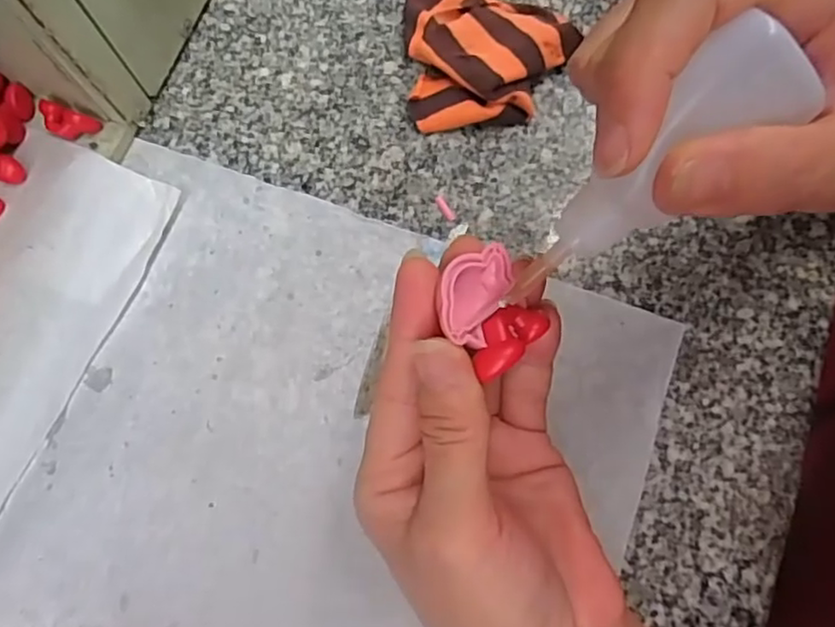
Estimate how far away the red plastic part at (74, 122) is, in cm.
32.6
